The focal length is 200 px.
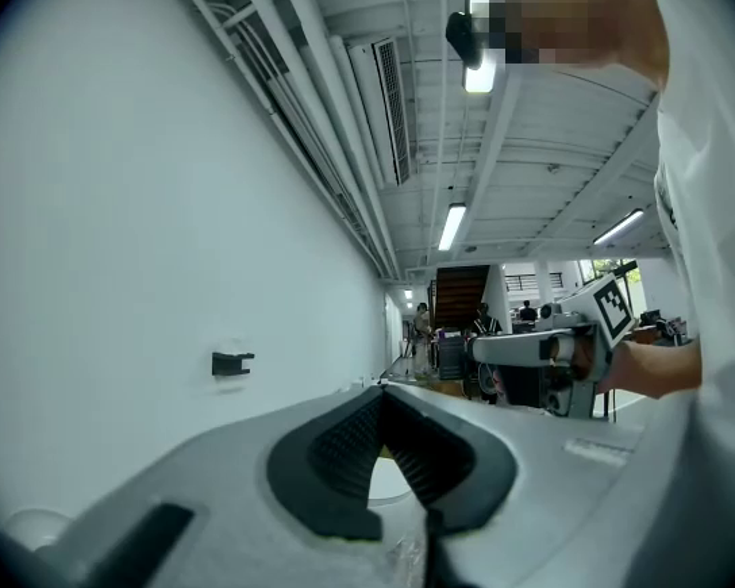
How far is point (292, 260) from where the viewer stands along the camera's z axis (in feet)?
4.810

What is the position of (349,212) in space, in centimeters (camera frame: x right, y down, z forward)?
(-22.7, -99.3, 238.8)

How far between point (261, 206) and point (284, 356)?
981 mm

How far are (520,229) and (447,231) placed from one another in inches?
64.34

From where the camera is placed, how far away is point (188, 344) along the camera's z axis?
2.190ft

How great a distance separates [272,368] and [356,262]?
2061mm

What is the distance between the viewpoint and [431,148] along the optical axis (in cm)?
166.4

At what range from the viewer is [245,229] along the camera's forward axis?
100.6cm

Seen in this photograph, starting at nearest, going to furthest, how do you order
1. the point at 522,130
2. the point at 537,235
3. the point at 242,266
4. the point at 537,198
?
the point at 242,266 < the point at 522,130 < the point at 537,198 < the point at 537,235

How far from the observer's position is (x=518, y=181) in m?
1.929

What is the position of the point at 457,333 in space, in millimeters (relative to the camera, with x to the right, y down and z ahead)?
(2017, 891, 4311)

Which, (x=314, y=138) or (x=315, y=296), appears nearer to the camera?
(x=314, y=138)

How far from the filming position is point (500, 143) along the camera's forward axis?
132.7cm

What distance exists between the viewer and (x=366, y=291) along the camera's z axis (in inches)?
136.14

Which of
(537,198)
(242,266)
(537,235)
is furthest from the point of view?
(537,235)

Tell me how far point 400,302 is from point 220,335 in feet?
13.444

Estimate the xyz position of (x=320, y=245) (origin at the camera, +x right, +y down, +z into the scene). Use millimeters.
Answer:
(-455, -473, 1931)

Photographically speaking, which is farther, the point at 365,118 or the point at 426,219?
the point at 426,219

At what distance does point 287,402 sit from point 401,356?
12.749ft

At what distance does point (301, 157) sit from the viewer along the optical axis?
1370mm

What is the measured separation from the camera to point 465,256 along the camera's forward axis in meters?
3.951

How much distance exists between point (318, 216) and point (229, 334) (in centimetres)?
138.1

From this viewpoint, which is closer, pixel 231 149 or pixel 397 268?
pixel 231 149
